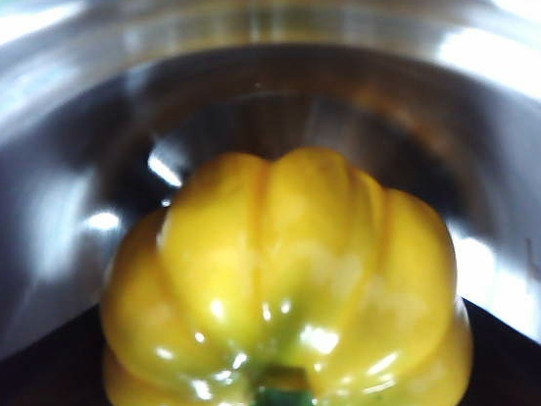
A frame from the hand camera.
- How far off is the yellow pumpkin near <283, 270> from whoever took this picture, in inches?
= 3.0
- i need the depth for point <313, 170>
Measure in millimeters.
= 85
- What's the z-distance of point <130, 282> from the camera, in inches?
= 3.2
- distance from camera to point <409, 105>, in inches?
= 4.8
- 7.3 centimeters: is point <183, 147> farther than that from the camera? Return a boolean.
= True
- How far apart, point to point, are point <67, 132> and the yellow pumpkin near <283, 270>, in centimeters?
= 8.6
